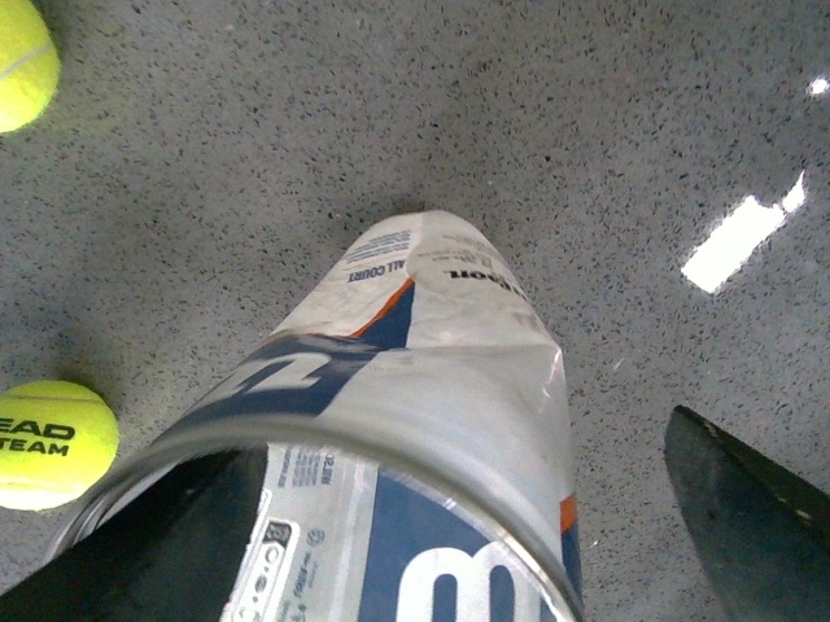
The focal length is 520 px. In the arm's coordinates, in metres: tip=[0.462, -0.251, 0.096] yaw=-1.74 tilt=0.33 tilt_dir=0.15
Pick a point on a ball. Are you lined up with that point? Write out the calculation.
Ball: pixel (59, 428)
Going straight down, the gripper lands at: (459, 427)
Error right in the image ≈ -0.196 m
Error up in the image ≈ -0.069 m
Image right, in the arm's axes = (cos(yaw), sin(yaw)) = (cos(-1.74), sin(-1.74)) = (-0.168, -0.986)
Image up, in the arm's axes = (-sin(yaw), cos(yaw)) = (0.986, -0.168)
Move = error right * image right + error up * image up = -0.196 * (-0.168, -0.986) + (-0.069) * (0.986, -0.168) = (-0.035, 0.205) m
Goal = tip + move = (0.462, -0.251) + (-0.035, 0.205) = (0.427, -0.046) m
Distance to move = sqrt((-0.035)^2 + 0.205^2) = 0.208 m
Lined up (within 0.02 m)? 0.208 >= 0.02, so no
